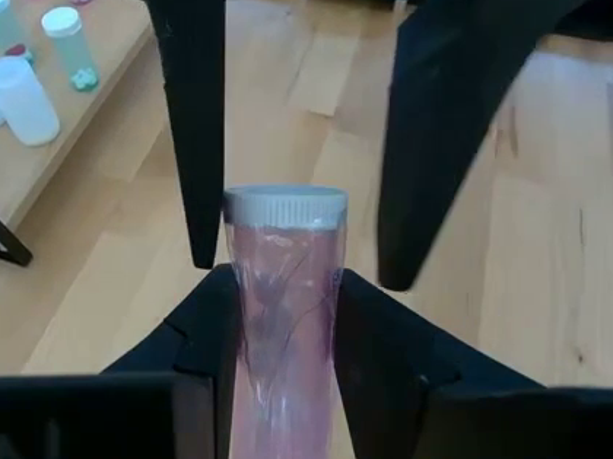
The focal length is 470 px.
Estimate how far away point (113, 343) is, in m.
0.320
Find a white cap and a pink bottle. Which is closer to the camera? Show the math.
White cap: pixel (60, 21), depth ≈ 34.0 cm
Pink bottle: pixel (283, 219), depth ≈ 9.5 cm
Depths: 9.5 < 34.0
Closer: pink bottle
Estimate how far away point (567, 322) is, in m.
0.321
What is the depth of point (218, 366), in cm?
6.5
